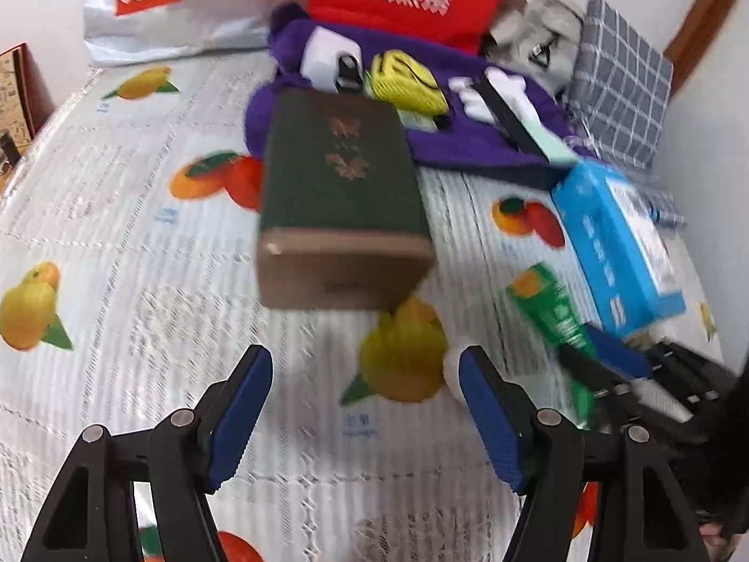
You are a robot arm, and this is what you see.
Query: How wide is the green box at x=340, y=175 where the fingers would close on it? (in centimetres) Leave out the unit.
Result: 7.5
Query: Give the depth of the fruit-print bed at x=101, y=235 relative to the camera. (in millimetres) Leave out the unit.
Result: 169
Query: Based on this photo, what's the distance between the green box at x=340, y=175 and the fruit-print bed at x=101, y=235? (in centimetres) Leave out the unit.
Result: 16.6
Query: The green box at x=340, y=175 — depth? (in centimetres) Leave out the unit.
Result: 15.3
